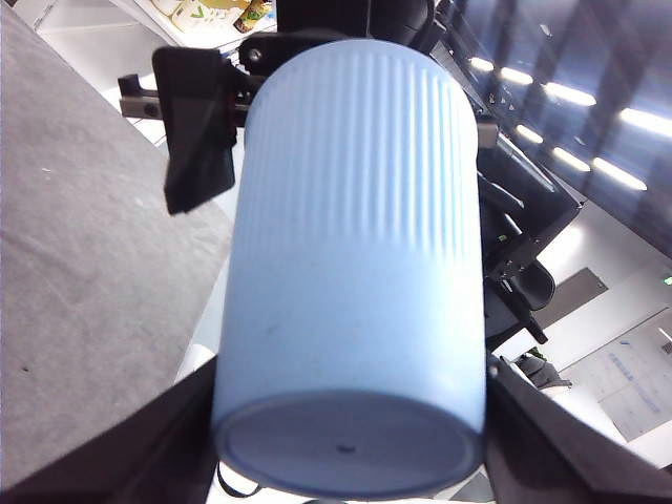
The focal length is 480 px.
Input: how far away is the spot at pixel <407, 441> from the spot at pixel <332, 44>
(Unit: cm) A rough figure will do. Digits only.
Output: 9
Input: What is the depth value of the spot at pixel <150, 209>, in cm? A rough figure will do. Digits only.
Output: 71
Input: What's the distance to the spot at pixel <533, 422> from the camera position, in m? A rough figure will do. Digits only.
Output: 0.09
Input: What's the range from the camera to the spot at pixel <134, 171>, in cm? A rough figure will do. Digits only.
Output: 75
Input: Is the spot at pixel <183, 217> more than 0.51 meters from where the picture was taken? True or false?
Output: True.
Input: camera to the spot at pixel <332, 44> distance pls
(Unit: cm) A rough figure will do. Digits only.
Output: 11
